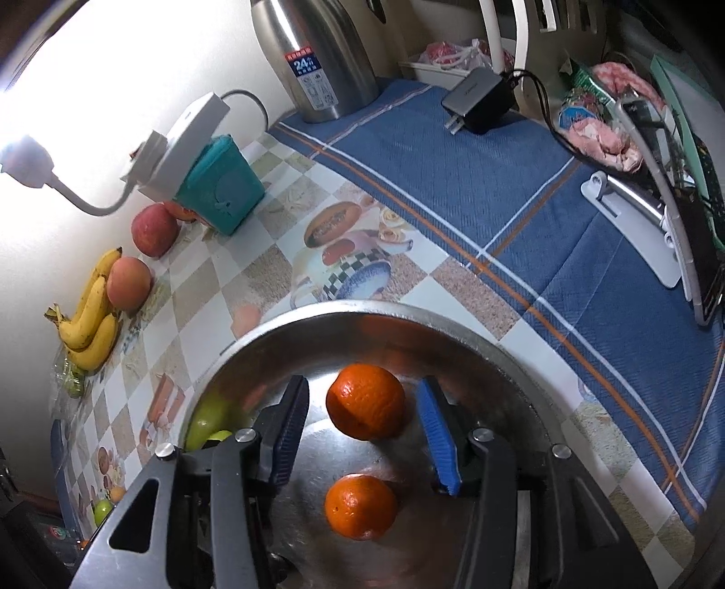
Which object, the kettle or the charger at 481,97, has more distance to the camera? -> the kettle
For a two-finger grasp, how wide is the orange at 366,399? -> 3.8 cm
Give me the range from the camera to the orange at 366,399. -> 12.1 cm
Please compute the straight-line distance between the charger at 481,97 and the kettle at 343,78. -> 18.8 cm
